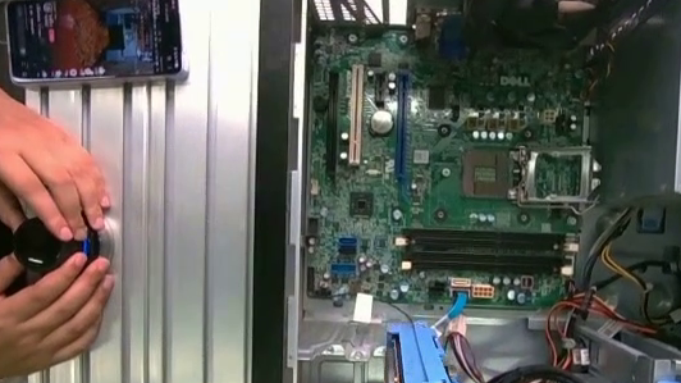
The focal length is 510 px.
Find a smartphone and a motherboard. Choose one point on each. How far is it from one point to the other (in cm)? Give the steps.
Smartphone: pixel (97, 39), depth ≈ 45.6 cm
Motherboard: pixel (449, 179), depth ≈ 45.3 cm
Difference in the image plane ≈ 34.5 cm
Depth difference = 45.6 - 45.3 = 0.3 cm
Distance = √(difference in the image plane² + depth difference²) = √(34.5² + 0.3²) = 34.5 cm
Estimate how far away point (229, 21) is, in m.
0.47
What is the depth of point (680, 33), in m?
0.31
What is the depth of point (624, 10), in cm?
38.0
